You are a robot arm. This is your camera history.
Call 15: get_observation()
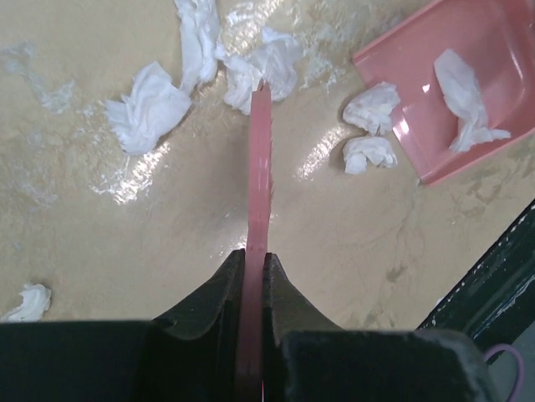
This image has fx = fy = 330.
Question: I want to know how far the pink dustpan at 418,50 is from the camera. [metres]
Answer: 0.287 m, roughly.

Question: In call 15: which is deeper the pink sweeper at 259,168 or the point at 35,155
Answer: The point at 35,155 is further away.

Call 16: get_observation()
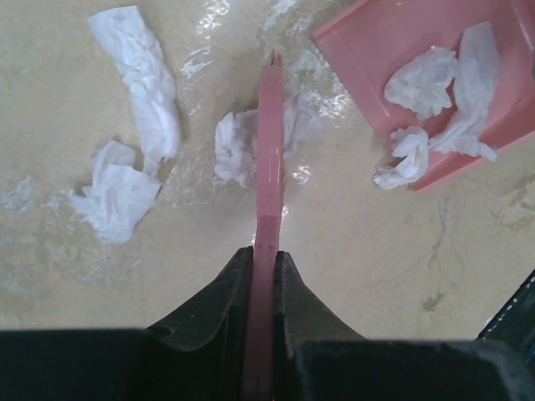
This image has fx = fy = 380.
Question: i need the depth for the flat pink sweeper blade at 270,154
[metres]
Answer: Close to 0.152 m.

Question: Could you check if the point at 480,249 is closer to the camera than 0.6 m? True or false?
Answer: True

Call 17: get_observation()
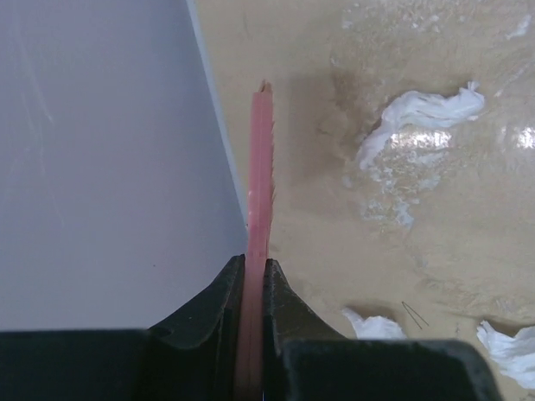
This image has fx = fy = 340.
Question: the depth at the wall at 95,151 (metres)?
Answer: Approximately 0.257 m.

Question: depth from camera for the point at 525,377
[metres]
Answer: 0.248 m from the camera.

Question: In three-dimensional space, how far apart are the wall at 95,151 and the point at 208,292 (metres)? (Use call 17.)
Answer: About 0.205 m apart.

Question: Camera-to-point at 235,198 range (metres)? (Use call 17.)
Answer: Looks like 0.380 m.

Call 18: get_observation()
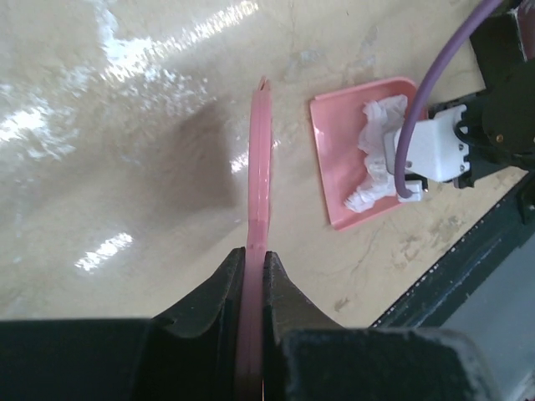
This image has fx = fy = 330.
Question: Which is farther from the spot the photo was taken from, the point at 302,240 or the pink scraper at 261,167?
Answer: The point at 302,240 is deeper.

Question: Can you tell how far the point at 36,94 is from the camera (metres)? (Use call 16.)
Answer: Depth: 0.250 m.

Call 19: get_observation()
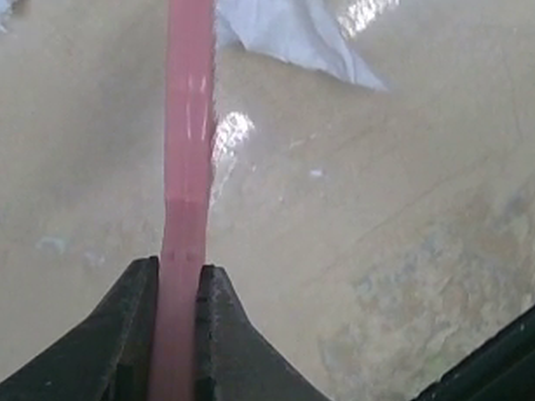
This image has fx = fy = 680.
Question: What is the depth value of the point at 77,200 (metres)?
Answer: Roughly 0.331 m from the viewpoint.

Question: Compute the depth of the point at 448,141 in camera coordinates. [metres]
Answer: Somewhere near 0.341 m.

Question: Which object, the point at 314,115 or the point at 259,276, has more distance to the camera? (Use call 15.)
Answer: That's the point at 314,115.

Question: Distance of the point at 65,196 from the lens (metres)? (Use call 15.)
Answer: Around 0.277 m.

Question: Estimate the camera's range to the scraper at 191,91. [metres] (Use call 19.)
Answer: Looks like 0.150 m.

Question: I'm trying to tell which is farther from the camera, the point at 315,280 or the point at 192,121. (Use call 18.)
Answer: Probably the point at 315,280.

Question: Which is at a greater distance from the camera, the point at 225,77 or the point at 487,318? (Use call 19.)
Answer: The point at 487,318 is deeper.

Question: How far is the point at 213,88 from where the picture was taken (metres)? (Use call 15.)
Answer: I'd estimate 0.273 m.

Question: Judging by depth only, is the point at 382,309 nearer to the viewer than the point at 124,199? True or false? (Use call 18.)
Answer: False

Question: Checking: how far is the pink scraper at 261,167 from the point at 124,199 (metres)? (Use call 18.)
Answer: Roughly 0.156 m.

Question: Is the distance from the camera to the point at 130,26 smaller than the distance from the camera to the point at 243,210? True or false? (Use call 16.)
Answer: True

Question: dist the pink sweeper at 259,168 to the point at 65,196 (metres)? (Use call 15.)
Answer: My estimate is 0.213 m.

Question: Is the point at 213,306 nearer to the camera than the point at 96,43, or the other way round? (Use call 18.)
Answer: It's the point at 213,306.

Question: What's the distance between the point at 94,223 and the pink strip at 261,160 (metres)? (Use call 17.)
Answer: Roughly 0.171 m.

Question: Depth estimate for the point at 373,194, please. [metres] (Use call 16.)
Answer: It's 0.295 m away.

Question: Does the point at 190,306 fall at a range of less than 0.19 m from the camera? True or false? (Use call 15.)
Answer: True

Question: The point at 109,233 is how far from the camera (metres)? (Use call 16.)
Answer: Roughly 0.280 m.

